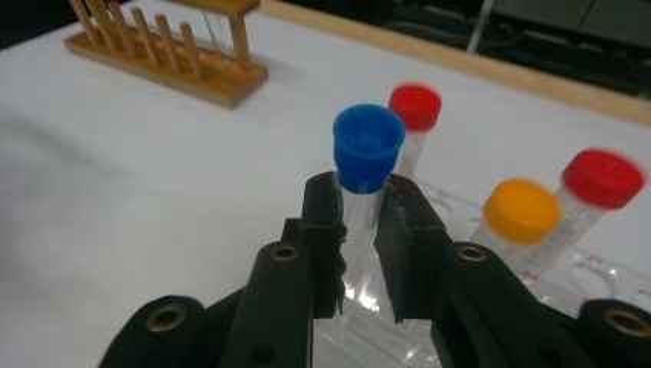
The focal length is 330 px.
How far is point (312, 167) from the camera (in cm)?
28.3
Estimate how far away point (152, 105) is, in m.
0.332
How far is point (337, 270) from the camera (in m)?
0.080
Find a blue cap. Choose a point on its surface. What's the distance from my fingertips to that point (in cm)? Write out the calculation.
Where the fingertips would meet: at (351, 209), depth ≈ 11.2 cm
Blue cap: at (369, 128), depth ≈ 6.6 cm
Forward = object depth − fingertip depth = 6.6 − 11.2 = -4.6 cm
Right of the fingertips ≈ 0.0 cm
Down from the fingertips ≈ -1.9 cm
Straight-line distance = √(forward² + right² + down²) = √((-4.6)² + 0.0² + (-1.9)²) = 5.0 cm
